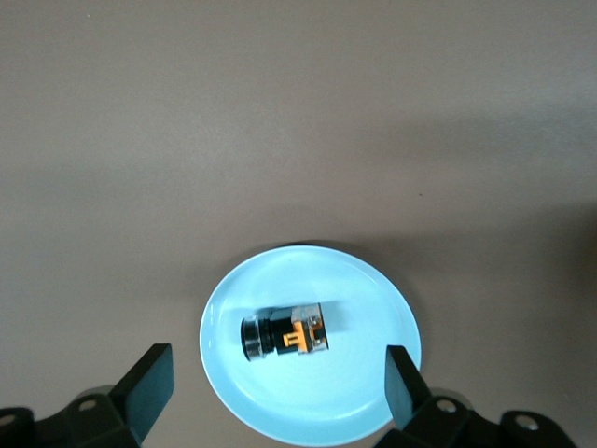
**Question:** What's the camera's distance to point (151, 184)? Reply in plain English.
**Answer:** Roughly 30.3 cm from the viewpoint.

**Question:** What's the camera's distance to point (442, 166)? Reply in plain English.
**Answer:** Roughly 27.5 cm from the viewpoint.

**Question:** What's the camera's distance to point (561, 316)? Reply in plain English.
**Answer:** Roughly 28.9 cm from the viewpoint.

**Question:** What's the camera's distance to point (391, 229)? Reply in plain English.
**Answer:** Roughly 28.9 cm from the viewpoint.

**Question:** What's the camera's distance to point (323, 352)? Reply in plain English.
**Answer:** Roughly 31.4 cm from the viewpoint.

